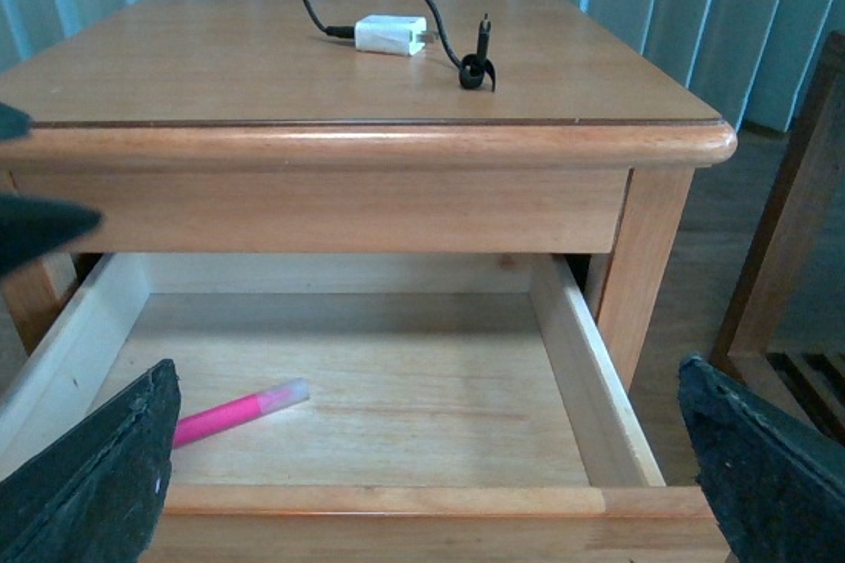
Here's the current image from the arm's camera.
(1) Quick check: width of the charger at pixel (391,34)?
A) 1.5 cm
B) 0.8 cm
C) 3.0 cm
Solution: C
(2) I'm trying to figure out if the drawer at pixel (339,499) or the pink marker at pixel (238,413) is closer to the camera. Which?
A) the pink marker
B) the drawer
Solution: B
